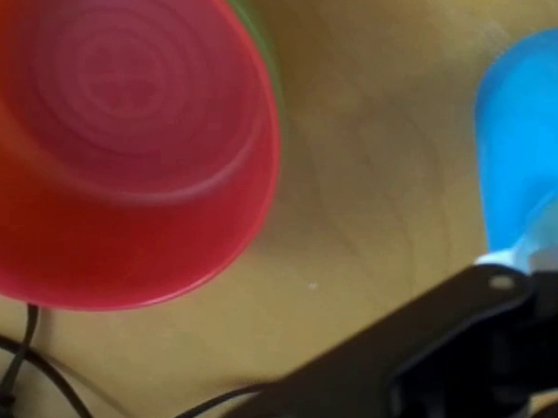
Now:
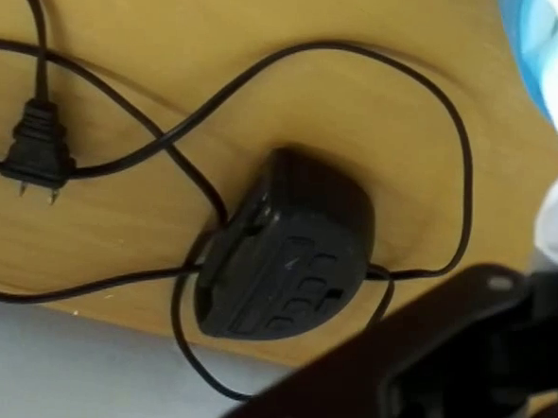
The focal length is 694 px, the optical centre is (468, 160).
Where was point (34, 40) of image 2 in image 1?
[20, 337]
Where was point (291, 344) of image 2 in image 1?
out of view
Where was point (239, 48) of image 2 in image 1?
[209, 376]
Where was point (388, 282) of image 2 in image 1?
out of view
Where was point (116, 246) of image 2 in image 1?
out of view
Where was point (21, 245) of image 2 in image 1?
out of view
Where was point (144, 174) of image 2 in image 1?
out of view
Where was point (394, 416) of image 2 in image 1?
on the gripper
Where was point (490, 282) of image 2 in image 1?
on the gripper
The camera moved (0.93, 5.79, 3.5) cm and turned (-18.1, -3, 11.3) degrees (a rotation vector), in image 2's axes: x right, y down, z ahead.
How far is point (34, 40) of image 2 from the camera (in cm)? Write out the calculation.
Match in image 1: (20, 337)
Lens distortion: small
With the camera's turn undone = (20, 337) rotated by (18.1, 3, -11.3) degrees = (108, 188)
Shift in y = 188 - 40 = 148 px
Pixels from centre = 188 - 160 = 28 px
Depth = (focal length * move down - pixels from centre * move ahead) / shift = (694 * 5.79 - 28 * 3.5) / 148 = (4018.26 - 98) / 148 = 3920.26 / 148 = 26.5 cm
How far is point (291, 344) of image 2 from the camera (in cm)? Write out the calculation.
Match in image 1: out of view, so can't triangulate
Depth ≈ 41.3 cm
